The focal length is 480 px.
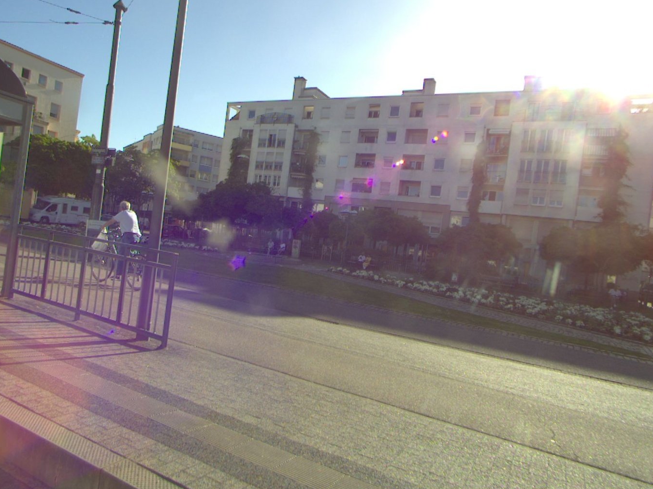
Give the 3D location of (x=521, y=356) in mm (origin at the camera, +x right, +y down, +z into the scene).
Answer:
(3430, 1919, 8905)

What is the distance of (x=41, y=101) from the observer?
2065 inches

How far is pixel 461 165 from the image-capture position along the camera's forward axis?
5167cm

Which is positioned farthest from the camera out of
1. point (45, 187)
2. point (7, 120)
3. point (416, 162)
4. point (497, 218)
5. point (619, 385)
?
point (416, 162)

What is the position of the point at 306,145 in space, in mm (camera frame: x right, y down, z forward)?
(-2530, -11681, 58415)

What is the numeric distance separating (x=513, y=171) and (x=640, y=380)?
143 feet

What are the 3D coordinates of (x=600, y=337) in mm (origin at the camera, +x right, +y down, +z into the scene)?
(6765, 2229, 12718)

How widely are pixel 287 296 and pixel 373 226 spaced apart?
89.8ft

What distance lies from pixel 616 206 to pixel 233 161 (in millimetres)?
42730

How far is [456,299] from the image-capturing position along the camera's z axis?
54.9ft

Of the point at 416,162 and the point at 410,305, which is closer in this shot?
the point at 410,305

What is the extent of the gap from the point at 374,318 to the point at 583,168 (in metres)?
45.1

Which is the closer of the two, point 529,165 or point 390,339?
point 390,339

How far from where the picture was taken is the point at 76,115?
56.7 meters

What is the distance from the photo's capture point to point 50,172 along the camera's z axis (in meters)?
42.6

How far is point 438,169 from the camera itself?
52.7 metres

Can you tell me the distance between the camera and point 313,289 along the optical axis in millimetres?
14304

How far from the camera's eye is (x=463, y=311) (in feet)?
47.7

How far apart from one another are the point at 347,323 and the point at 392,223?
29.8m

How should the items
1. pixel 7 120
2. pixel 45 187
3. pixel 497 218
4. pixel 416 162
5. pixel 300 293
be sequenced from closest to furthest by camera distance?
pixel 7 120 → pixel 300 293 → pixel 45 187 → pixel 497 218 → pixel 416 162

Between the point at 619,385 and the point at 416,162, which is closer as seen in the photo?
the point at 619,385

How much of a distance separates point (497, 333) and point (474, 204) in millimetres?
41364

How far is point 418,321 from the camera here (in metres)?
11.1
